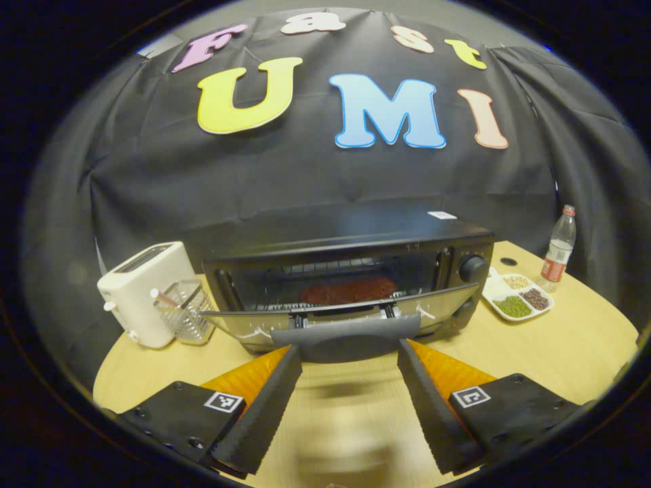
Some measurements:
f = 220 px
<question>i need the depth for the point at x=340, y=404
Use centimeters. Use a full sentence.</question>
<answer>The range from the camera to the point at x=340, y=404 is 20.3 cm.</answer>
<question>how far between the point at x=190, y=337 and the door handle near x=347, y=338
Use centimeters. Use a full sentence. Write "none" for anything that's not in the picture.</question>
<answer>In the real scene, the point at x=190, y=337 and the door handle near x=347, y=338 are separated by 34.6 cm, point to point.</answer>
